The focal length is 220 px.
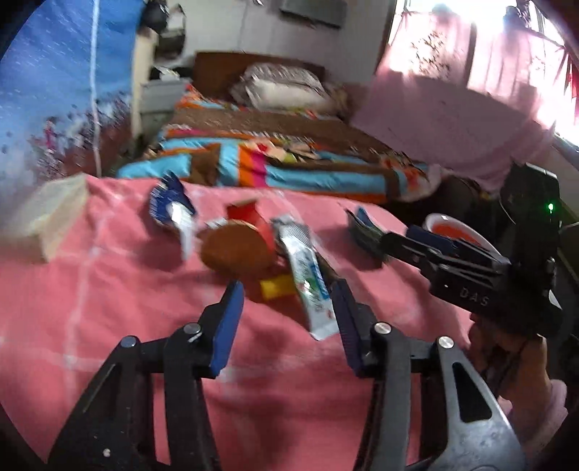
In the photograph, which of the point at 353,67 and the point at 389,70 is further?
the point at 353,67

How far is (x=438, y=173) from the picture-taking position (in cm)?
73.2

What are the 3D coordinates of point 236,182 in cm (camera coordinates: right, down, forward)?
(-11.2, -11.1, 49.2)

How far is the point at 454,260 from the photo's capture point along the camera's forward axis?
0.119 meters

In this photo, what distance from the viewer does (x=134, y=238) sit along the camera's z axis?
0.164m

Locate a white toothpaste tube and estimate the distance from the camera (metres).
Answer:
[308,278], 0.146 metres

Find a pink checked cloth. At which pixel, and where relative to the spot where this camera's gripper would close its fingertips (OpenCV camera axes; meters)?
(108, 307), offset (-0.119, 0.017, -0.022)

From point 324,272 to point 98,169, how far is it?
1.186 m

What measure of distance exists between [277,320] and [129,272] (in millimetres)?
116

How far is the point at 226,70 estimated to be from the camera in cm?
170.6

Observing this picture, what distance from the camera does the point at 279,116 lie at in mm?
1412

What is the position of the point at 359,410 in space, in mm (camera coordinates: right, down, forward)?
(42, 101, 91)

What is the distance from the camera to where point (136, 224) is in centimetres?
18.0

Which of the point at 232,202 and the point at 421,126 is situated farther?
the point at 421,126

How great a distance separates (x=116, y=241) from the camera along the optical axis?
0.506 feet

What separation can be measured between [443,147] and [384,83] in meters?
0.730

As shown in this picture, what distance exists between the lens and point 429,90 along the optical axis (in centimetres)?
99.8

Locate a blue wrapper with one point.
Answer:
[170, 203]

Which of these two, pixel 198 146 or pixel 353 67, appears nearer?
pixel 198 146

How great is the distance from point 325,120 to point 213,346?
5.767 ft
